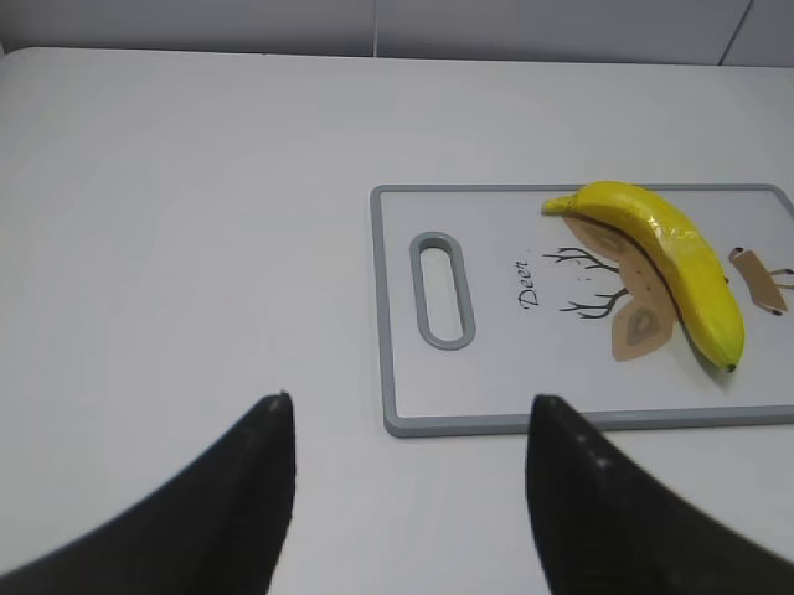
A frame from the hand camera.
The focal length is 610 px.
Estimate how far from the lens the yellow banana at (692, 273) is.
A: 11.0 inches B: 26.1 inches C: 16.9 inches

C

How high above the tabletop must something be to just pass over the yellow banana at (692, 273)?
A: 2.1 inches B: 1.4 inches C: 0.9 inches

B

